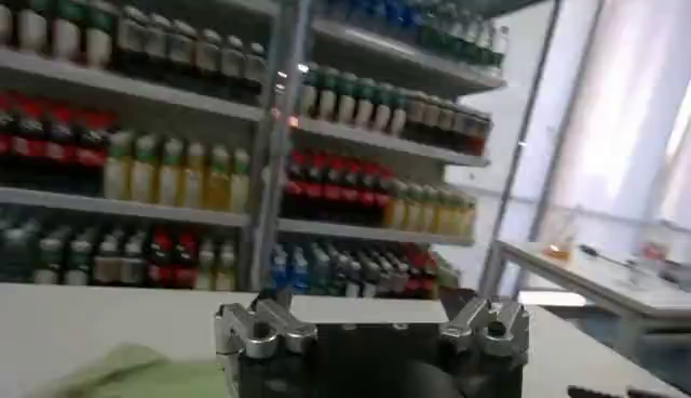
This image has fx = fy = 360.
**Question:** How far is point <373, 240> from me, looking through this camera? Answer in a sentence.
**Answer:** The range from the camera to point <373, 240> is 1.67 m.

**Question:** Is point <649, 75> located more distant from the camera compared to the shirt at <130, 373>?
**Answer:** Yes

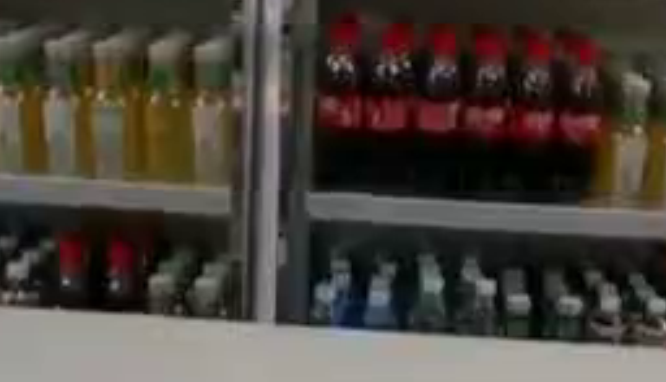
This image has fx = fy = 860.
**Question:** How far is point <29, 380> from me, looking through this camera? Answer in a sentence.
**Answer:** The range from the camera to point <29, 380> is 0.50 m.

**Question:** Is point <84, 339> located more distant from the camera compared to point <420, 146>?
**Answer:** No

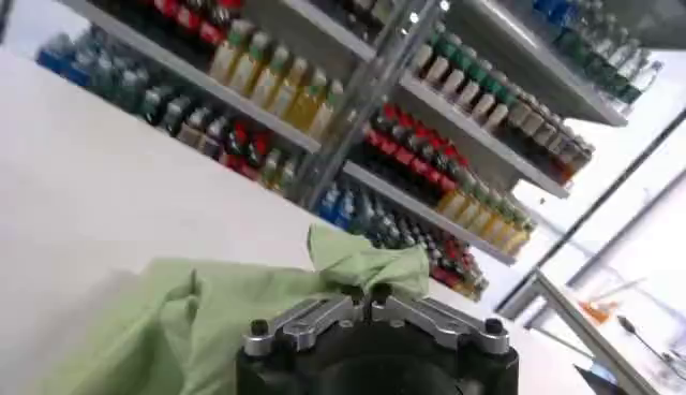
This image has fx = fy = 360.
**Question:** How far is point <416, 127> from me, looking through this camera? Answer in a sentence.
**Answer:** The range from the camera to point <416, 127> is 1.31 m.

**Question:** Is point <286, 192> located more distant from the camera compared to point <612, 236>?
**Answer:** No

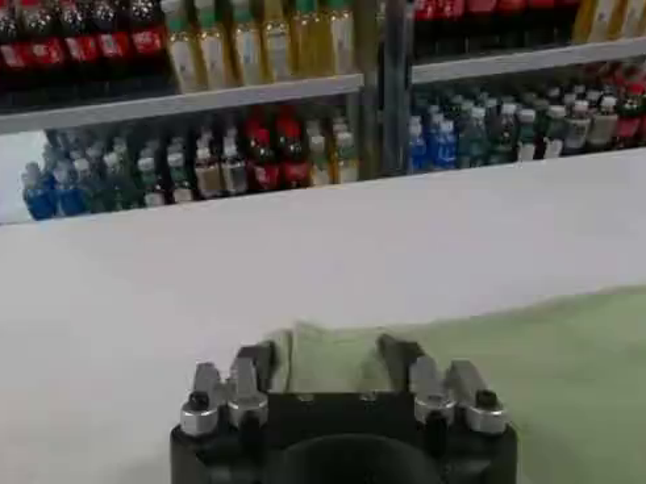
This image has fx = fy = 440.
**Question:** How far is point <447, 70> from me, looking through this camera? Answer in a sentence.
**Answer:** The range from the camera to point <447, 70> is 1.05 m.

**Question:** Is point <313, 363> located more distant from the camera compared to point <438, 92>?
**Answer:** No

